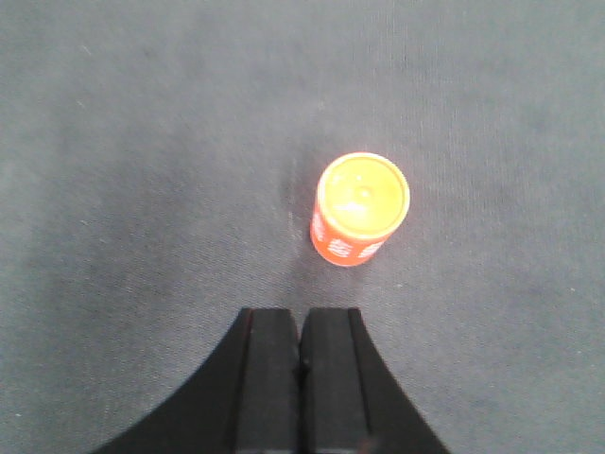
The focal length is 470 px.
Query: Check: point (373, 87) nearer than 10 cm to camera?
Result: nope
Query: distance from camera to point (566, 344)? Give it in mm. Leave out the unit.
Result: 282
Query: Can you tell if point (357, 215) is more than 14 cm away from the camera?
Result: yep
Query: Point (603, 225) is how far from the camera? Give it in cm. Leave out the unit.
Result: 30.4
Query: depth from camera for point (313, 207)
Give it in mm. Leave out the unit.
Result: 305
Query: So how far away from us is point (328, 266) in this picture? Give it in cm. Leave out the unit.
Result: 29.3
